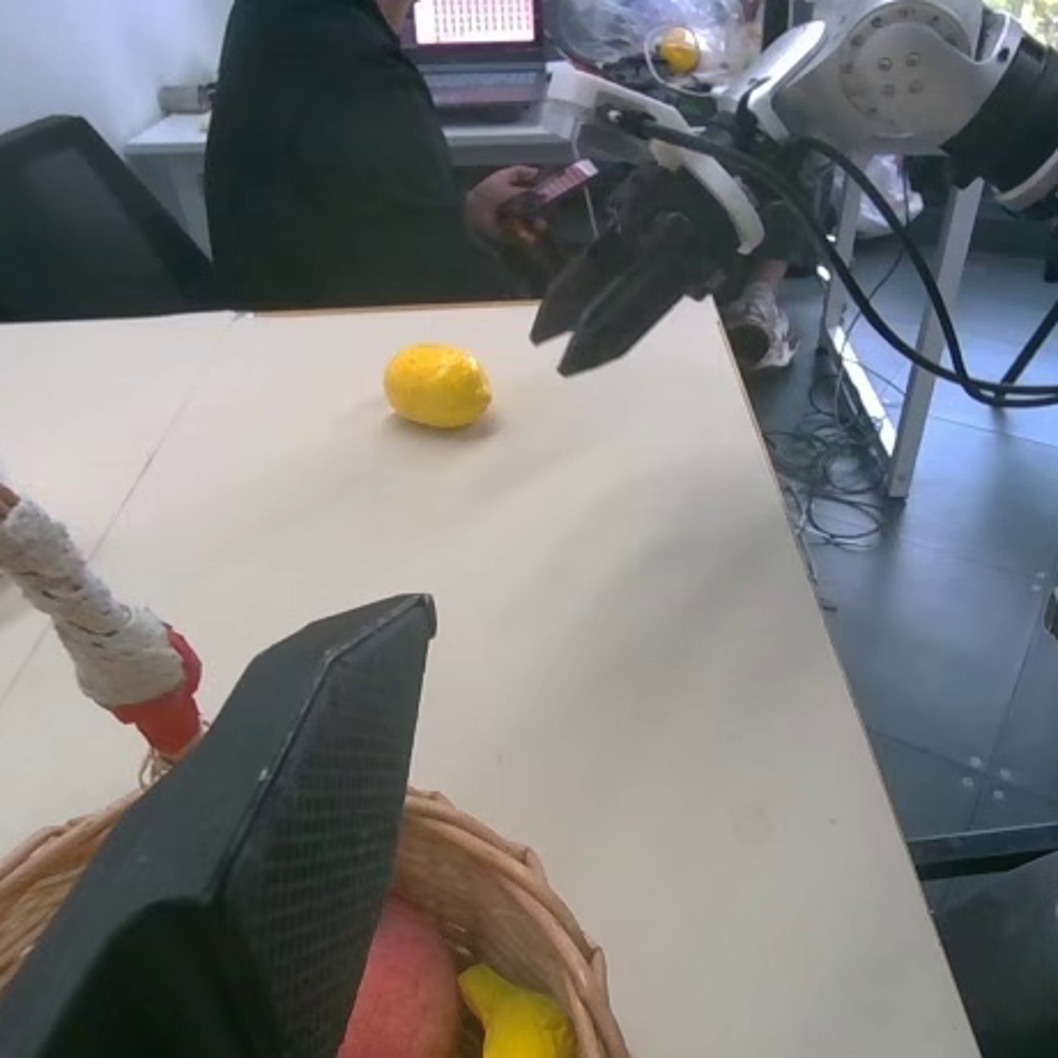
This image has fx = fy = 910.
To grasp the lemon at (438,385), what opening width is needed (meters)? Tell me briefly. A grasp on the lemon at (438,385) requires a jaw opening of about 0.07 meters.
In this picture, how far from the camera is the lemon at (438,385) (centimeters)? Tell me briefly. The depth of the lemon at (438,385) is 57 centimeters.
